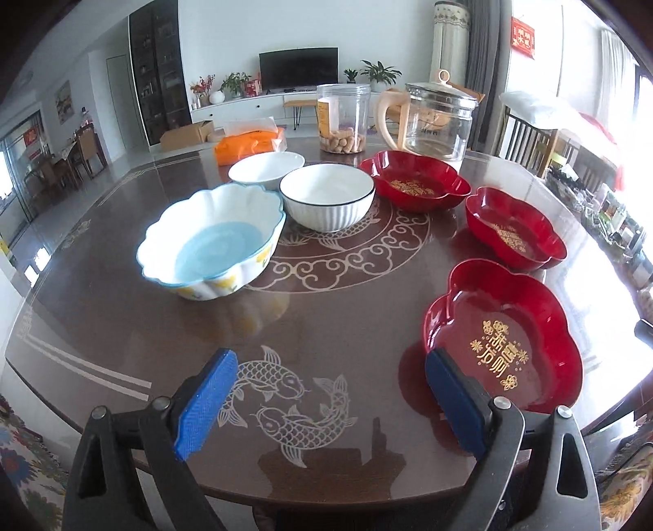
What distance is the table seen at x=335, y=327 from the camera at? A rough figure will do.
Estimated at 0.22 m.

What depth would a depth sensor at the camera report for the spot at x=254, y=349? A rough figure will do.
About 0.21 m.

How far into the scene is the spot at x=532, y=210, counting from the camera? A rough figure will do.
About 0.31 m from the camera.

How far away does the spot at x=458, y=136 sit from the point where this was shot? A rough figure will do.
The spot at x=458, y=136 sits about 0.41 m away.

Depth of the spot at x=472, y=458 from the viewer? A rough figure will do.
I'd estimate 0.14 m.

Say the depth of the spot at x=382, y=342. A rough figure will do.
Its depth is about 0.21 m.

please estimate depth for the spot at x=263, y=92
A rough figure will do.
Approximately 2.19 m.

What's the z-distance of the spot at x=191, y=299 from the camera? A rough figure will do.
I'd estimate 0.23 m.

